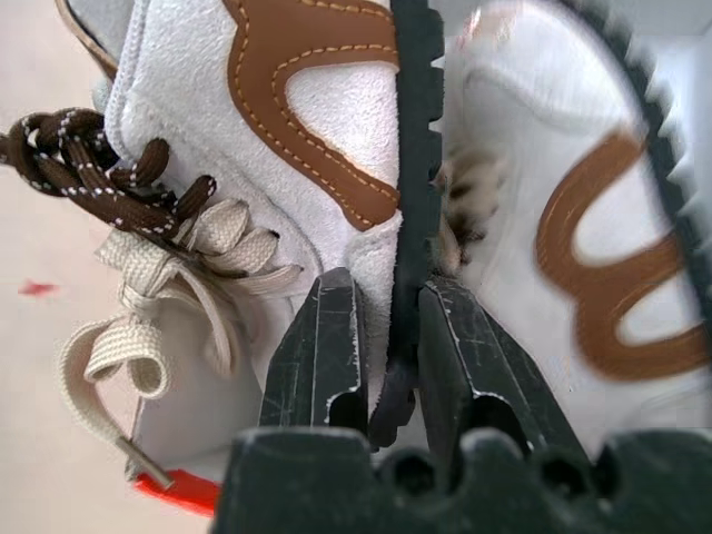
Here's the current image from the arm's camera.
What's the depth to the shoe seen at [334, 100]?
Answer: Close to 8.8 cm.
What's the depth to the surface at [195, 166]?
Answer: Close to 9.7 cm.
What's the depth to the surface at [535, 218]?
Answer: Close to 10.9 cm.
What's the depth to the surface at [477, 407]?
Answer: Close to 6.3 cm.
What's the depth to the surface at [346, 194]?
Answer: Close to 9.3 cm.
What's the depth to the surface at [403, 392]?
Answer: Close to 10.4 cm.
